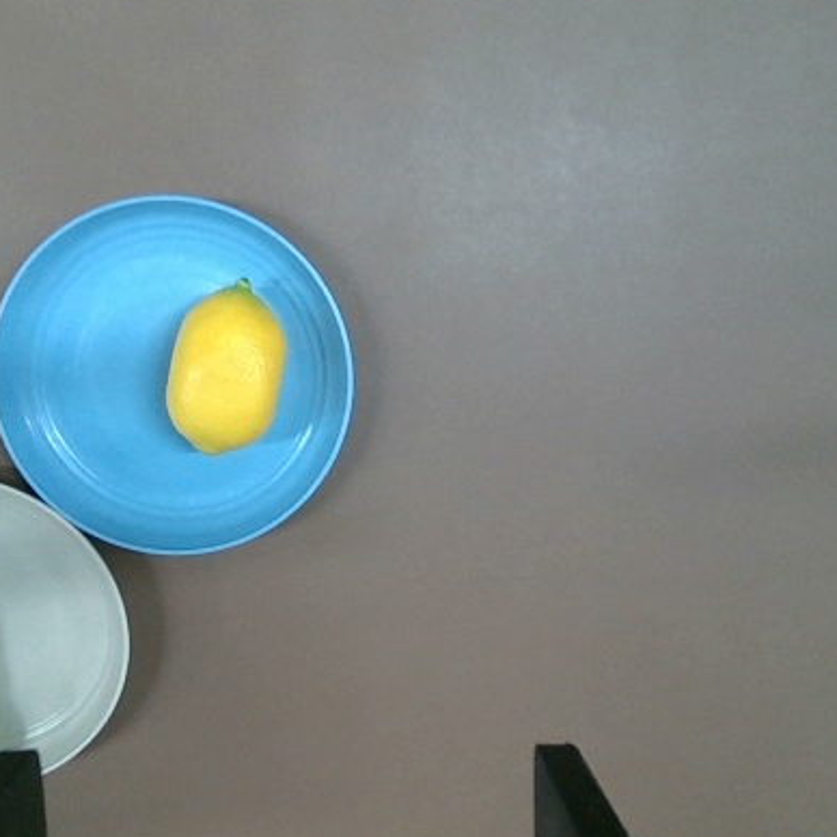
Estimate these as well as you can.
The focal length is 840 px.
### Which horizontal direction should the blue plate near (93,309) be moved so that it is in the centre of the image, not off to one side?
right

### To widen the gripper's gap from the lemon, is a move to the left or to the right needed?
right

